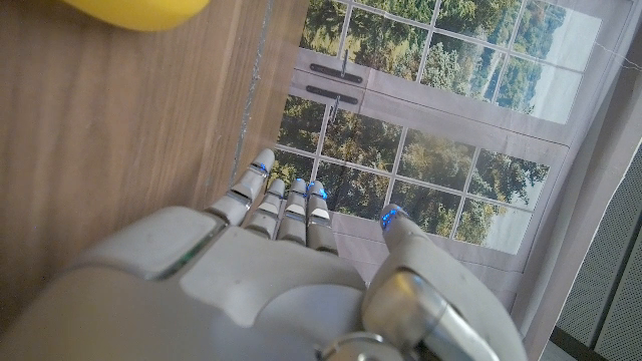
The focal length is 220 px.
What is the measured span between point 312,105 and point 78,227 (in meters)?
0.49

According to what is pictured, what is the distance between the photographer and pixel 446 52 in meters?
0.54

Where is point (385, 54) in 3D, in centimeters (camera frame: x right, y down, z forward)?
(14.4, -29.7, 53.7)

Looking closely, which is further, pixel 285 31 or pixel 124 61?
pixel 285 31

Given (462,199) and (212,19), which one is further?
(462,199)

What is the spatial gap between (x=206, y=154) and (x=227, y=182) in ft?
0.25

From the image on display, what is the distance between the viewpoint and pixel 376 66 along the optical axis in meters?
0.54

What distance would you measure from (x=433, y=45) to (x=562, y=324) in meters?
1.49

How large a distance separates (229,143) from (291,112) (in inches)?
12.44

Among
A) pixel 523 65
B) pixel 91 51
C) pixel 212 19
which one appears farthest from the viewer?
pixel 523 65

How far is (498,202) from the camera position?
602 mm

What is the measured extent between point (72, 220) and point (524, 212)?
0.83m

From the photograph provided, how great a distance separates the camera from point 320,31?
1.718 ft

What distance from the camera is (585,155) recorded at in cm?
58.3

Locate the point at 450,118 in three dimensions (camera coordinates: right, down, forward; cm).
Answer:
(31.5, -16.2, 56.4)

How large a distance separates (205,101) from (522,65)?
2.370 ft

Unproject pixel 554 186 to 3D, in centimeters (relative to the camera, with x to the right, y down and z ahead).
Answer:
(61.1, -0.6, 59.8)

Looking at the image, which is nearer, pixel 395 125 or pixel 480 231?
pixel 395 125

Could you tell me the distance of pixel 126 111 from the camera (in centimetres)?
11.0

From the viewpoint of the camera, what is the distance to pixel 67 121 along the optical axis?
86 millimetres

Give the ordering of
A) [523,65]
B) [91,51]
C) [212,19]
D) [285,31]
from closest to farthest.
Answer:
[91,51] → [212,19] → [285,31] → [523,65]

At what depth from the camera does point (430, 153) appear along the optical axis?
0.57 metres

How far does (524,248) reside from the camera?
2.049 feet
